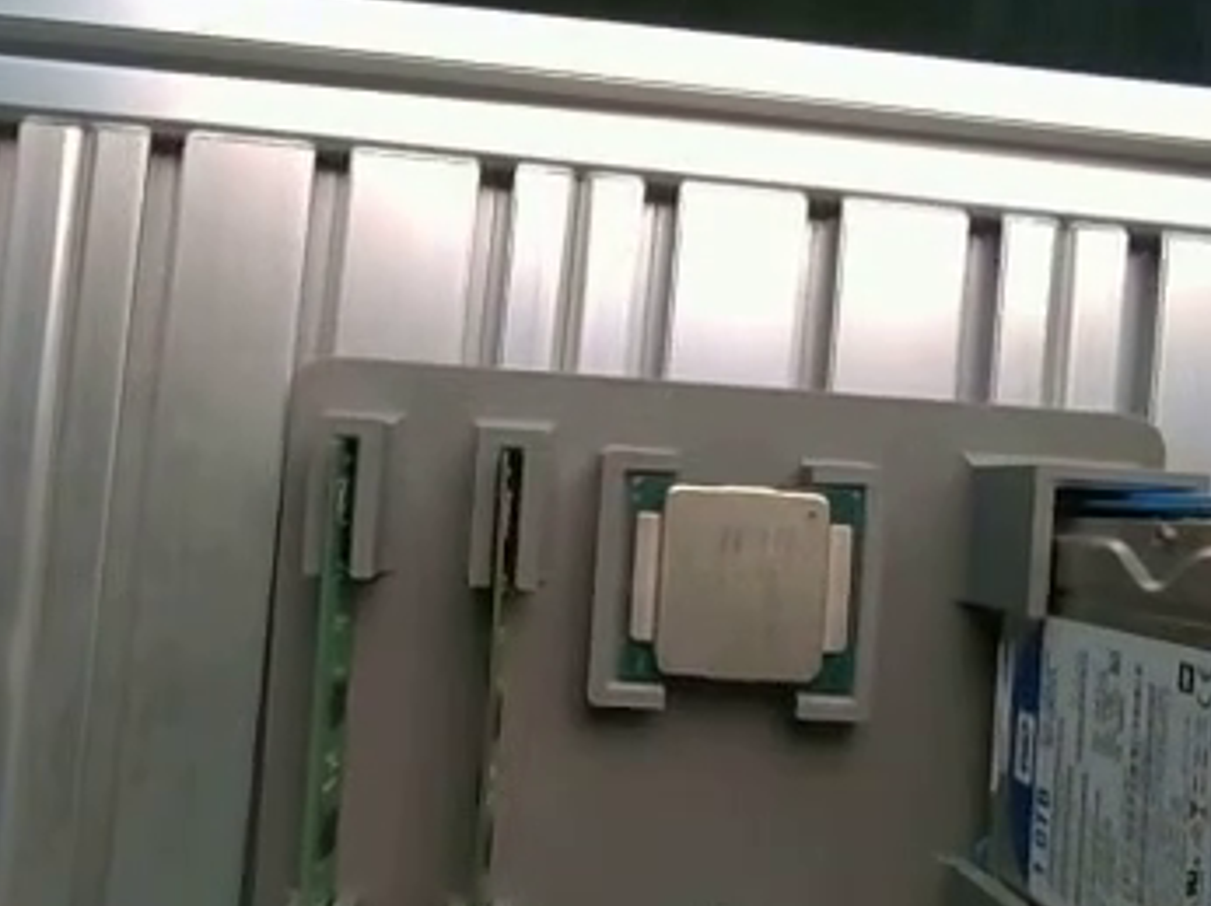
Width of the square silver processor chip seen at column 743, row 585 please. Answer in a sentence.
Width-wise, the square silver processor chip seen at column 743, row 585 comes in at 38 mm.
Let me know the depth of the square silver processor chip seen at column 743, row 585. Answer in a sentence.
In this image, the depth of the square silver processor chip seen at column 743, row 585 is roughly 309 mm.
